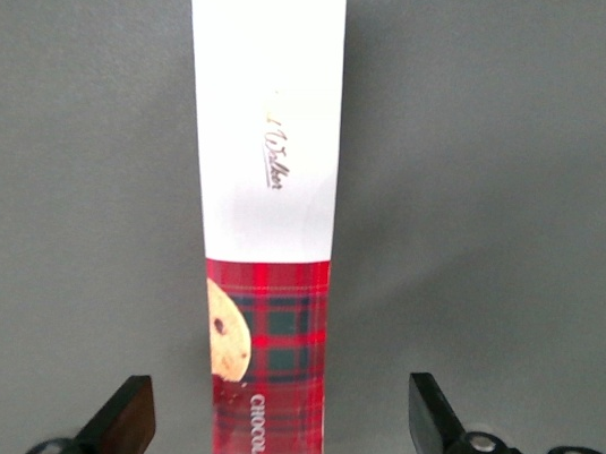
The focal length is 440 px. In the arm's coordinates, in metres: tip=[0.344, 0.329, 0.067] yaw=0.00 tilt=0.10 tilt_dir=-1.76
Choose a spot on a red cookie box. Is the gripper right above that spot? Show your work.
Red cookie box: pixel (272, 240)
Going straight down, the gripper lands at: (277, 375)
Error right in the picture ≈ 0.001 m
Error up in the picture ≈ 0.057 m
Picture right, in the arm's axes = (cos(yaw), sin(yaw)) = (cos(0.00), sin(0.00)) = (1.000, 0.000)
Picture up, in the arm's axes = (-sin(yaw), cos(yaw)) = (0.000, 1.000)
Move = error right · picture right + error up · picture up = 0.001 · (1.000, 0.000) + 0.057 · (0.000, 1.000) = (0.001, 0.057) m
New position = tip + move = (0.344, 0.329) + (0.001, 0.057) = (0.345, 0.386) m
Distance to move = √(0.001² + 0.057²) = 0.057 m
Lined up (within 0.02 m)? 0.057 ≥ 0.02, so no
